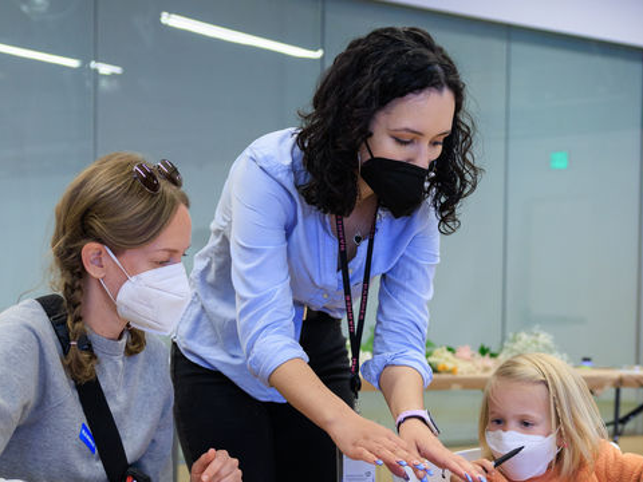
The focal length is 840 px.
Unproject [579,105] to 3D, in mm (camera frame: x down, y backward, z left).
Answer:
(-1095, -6808, -2076)

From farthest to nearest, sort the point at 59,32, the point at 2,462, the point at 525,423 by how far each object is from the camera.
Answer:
the point at 59,32 → the point at 525,423 → the point at 2,462

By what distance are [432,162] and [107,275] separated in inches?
26.3

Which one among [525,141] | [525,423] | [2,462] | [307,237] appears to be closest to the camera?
[2,462]

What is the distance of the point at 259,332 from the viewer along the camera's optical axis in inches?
58.5

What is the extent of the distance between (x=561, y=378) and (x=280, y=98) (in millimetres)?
3877

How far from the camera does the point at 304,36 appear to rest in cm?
568

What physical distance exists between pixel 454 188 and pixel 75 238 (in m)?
0.75

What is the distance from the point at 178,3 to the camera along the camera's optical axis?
527 cm

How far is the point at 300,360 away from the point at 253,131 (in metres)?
4.23

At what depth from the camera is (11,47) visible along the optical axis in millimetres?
4791

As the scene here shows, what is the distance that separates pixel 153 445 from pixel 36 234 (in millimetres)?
3571

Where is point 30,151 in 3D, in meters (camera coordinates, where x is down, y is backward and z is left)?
(-0.52, -4.87, 1.70)

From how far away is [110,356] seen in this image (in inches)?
61.0

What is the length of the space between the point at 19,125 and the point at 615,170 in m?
4.67

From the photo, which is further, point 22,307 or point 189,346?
point 189,346

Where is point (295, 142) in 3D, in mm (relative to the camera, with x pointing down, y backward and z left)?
(-188, -1606, 50)

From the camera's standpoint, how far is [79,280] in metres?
1.55

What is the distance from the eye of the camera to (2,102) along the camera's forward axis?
4.78 m

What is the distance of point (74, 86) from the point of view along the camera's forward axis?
16.3 ft

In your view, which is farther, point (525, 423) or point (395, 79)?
point (525, 423)

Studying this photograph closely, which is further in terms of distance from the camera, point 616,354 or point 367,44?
point 616,354

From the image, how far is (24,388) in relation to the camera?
1.30m
